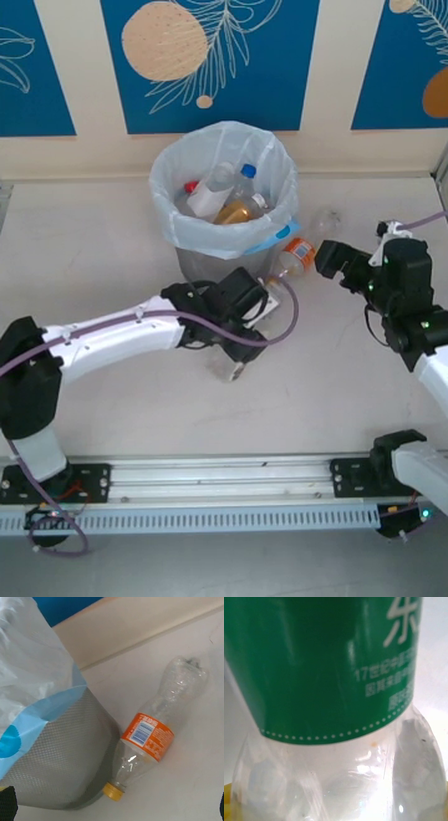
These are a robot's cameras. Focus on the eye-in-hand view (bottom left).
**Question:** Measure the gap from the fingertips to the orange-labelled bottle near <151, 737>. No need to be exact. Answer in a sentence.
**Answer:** The gap from the gripper tips to the orange-labelled bottle near <151, 737> is around 215 millimeters.

